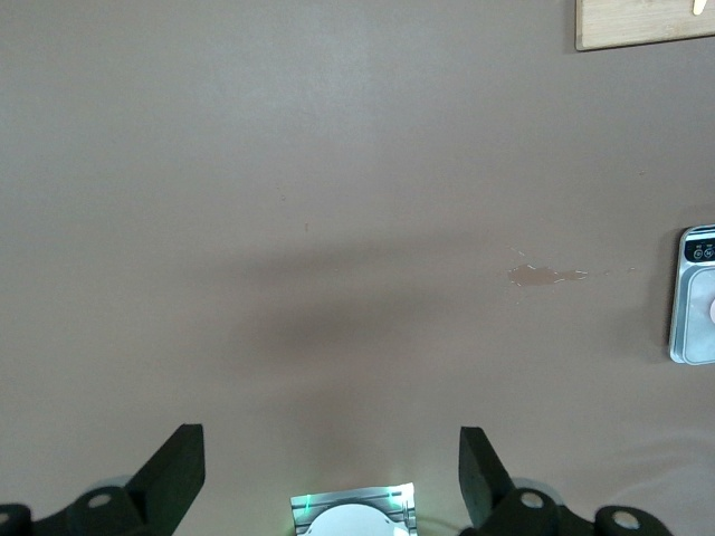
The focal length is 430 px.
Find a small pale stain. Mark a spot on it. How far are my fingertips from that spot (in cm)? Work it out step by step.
Where the fingertips would meet: at (333, 436), depth ~ 16.4 cm
Small pale stain: at (525, 276), depth ~ 59.6 cm
Ahead = object depth - fingertip depth = 59.6 - 16.4 = 43.2 cm
Right of the fingertips ~ 23.7 cm
Down from the fingertips ~ -5.7 cm
Distance = sqrt(ahead**2 + right**2 + down**2) = sqrt(43.2**2 + 23.7**2 + (-5.7)**2) = 49.6 cm
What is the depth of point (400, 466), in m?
0.68
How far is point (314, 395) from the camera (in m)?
0.63
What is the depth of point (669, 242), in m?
0.59
